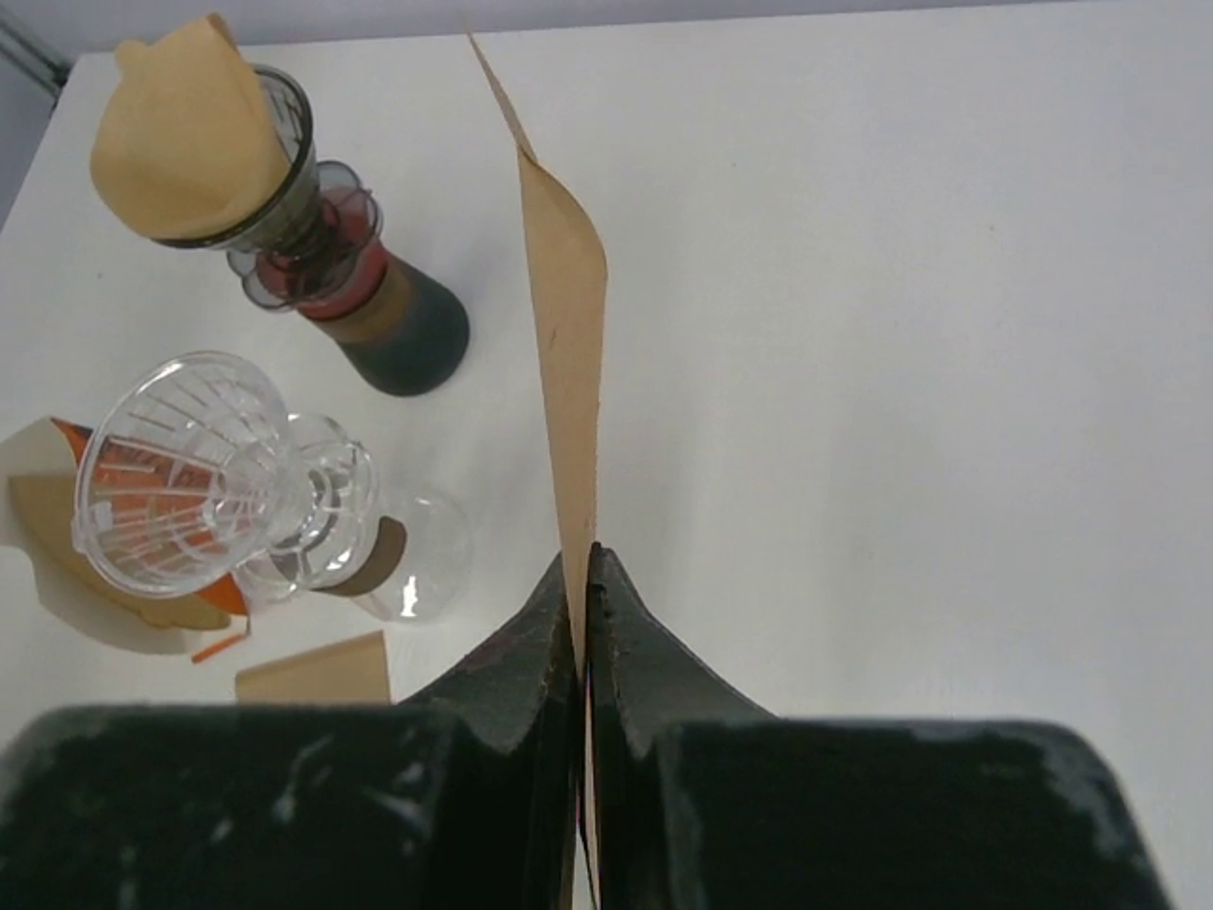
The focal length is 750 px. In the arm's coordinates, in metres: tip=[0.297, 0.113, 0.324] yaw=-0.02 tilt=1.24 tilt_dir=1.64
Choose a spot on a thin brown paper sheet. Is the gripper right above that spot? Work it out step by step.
Thin brown paper sheet: at (347, 672)
Going straight down, the gripper lands at: (722, 676)
Offset right in the image ≈ -0.246 m
Offset up in the image ≈ 0.006 m
Image right, in the arm's axes = (cos(yaw), sin(yaw)) = (cos(-0.02), sin(-0.02)) = (1.000, -0.020)
Image up, in the arm's axes = (-sin(yaw), cos(yaw)) = (0.020, 1.000)
Move = offset right × image right + offset up × image up = -0.246 × (1.000, -0.020) + 0.006 × (0.020, 1.000) = (-0.246, 0.011) m
Goal = tip + move = (0.297, 0.113) + (-0.246, 0.011) = (0.051, 0.124) m
Distance to move = √((-0.246)² + 0.011²) = 0.246 m
Lined up (within 0.02 m)? 0.246 ≥ 0.02, so no
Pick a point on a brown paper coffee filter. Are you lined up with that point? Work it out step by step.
Brown paper coffee filter: at (186, 152)
Going straight down, the gripper lands at: (722, 676)
Offset right in the image ≈ -0.210 m
Offset up in the image ≈ 0.215 m
Image right, in the arm's axes = (cos(yaw), sin(yaw)) = (cos(-0.02), sin(-0.02)) = (1.000, -0.020)
Image up, in the arm's axes = (-sin(yaw), cos(yaw)) = (0.020, 1.000)
Move = offset right × image right + offset up × image up = -0.210 × (1.000, -0.020) + 0.215 × (0.020, 1.000) = (-0.206, 0.219) m
Goal = tip + move = (0.297, 0.113) + (-0.206, 0.219) = (0.091, 0.332) m
Distance to move = √((-0.206)² + 0.219²) = 0.301 m
Lined up (within 0.02 m)? 0.301 ≥ 0.02, so no
